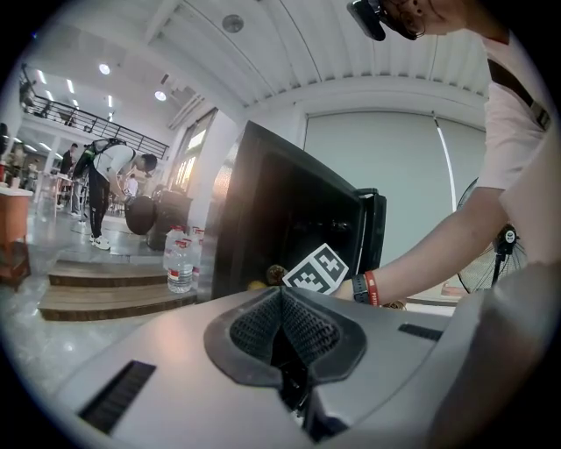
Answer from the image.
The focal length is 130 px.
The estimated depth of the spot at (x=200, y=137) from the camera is 4.2 metres.
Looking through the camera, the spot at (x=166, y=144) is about 5.3 metres away.
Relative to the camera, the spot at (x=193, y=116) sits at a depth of 4.7 metres.
